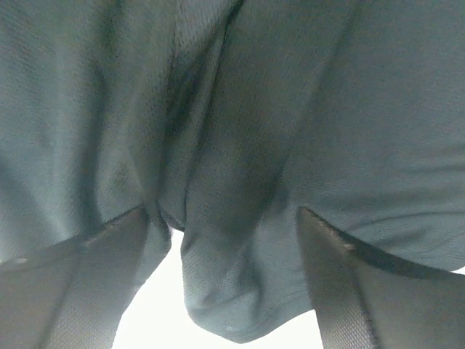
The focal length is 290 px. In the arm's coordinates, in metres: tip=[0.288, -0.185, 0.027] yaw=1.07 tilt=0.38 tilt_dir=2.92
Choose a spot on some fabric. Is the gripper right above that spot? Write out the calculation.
Fabric: at (225, 114)
Where the gripper would land: (223, 197)
Error right in the picture ≈ 0.001 m
Error up in the picture ≈ 0.046 m
Picture right, in the arm's axes = (cos(yaw), sin(yaw)) = (cos(1.07), sin(1.07)) = (0.480, 0.877)
Picture up, in the arm's axes = (-sin(yaw), cos(yaw)) = (-0.877, 0.480)
Move = error right × picture right + error up × picture up = 0.001 × (0.480, 0.877) + 0.046 × (-0.877, 0.480) = (-0.040, 0.023) m
New position = tip + move = (0.288, -0.185) + (-0.040, 0.023) = (0.248, -0.162) m
Length of the move = √((-0.040)² + 0.023²) = 0.046 m
Lined up (within 0.02 m)? 0.046 ≥ 0.02, so no
